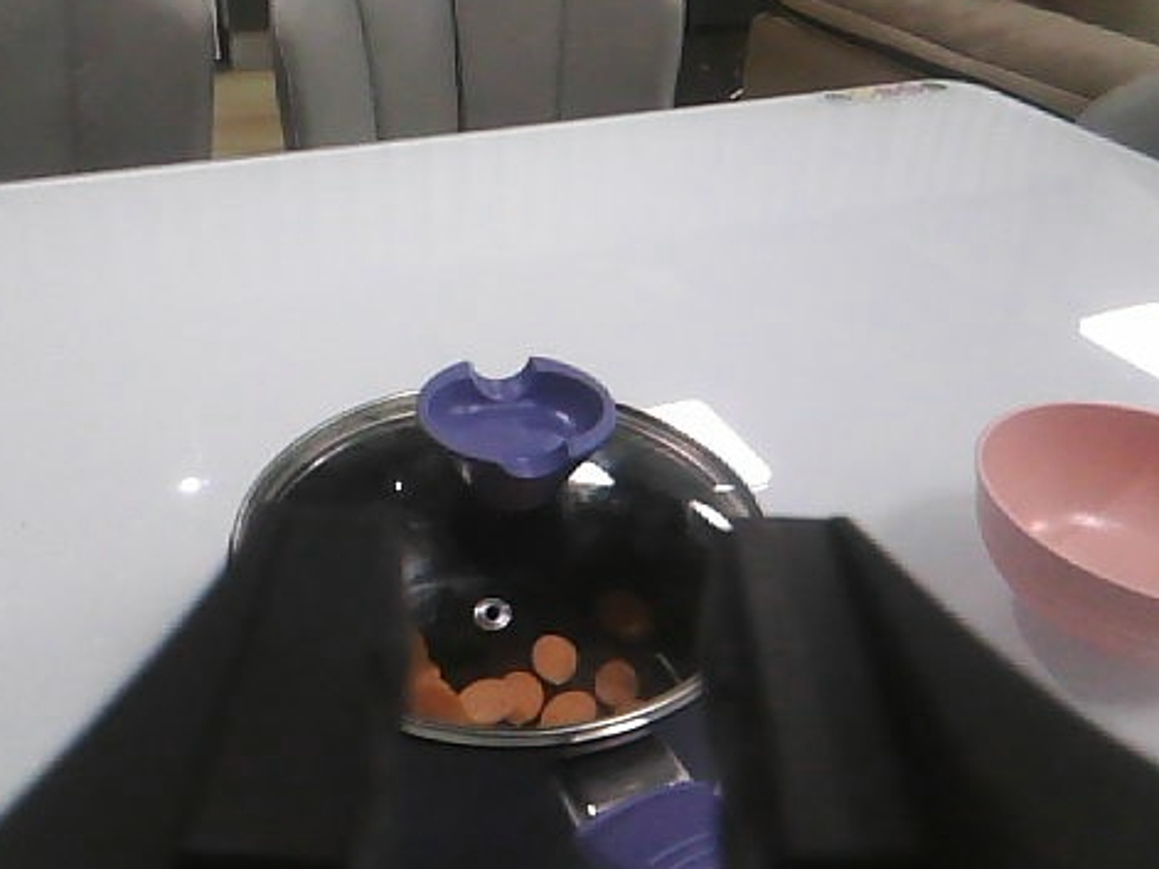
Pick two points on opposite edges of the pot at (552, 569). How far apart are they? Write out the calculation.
Real size ~ 14.5 cm
Edge pixels: (435, 378), (631, 856)
Size in the image = sqrt((631 - 435)**2 + (856 - 378)**2) = 517 px
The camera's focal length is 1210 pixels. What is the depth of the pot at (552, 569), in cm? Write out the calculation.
Depth = focal length * real size / size in the image = 1210 * 14.5 / 517 = 33.9 cm
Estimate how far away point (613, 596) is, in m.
0.378
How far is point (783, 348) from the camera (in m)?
0.686
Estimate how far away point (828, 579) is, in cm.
10.6
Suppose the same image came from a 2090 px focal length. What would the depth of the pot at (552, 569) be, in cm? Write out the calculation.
Depth = focal length * real size / size in the image = 2090 * 14.5 / 517 = 58.6 cm
